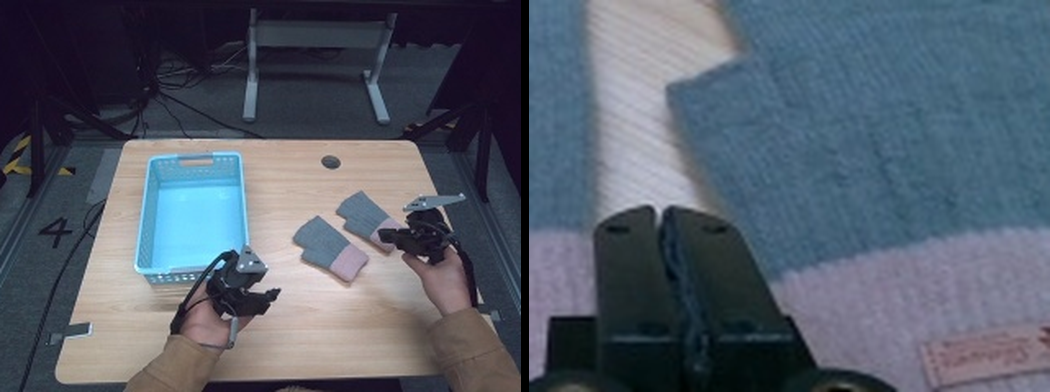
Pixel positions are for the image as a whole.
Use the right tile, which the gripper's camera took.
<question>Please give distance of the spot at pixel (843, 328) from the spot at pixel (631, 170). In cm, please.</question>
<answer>approx 7.0 centimetres</answer>
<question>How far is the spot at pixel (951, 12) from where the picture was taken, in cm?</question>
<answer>I'd estimate 23.6 centimetres.</answer>
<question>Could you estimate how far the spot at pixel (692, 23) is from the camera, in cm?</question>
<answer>The depth is 23.2 centimetres.</answer>
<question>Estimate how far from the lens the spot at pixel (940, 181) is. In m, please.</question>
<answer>The spot at pixel (940, 181) sits about 0.204 metres away.</answer>
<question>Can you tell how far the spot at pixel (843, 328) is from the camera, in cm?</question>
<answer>Roughly 18.1 centimetres from the viewpoint.</answer>
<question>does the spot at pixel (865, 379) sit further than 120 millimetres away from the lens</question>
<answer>nope</answer>
